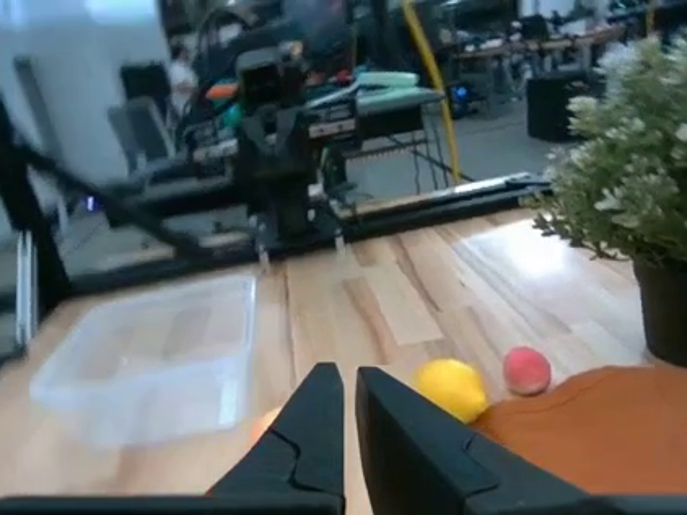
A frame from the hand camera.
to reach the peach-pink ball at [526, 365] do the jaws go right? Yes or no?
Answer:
Yes.
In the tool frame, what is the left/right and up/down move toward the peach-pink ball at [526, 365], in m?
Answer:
You'd move 0.16 m to the right and 0.12 m down.
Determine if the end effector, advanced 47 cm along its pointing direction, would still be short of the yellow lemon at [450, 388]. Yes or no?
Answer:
No.
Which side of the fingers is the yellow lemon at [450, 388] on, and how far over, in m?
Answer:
About 0.09 m to the right, I think.
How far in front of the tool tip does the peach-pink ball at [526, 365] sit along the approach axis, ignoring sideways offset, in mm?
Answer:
233 mm.
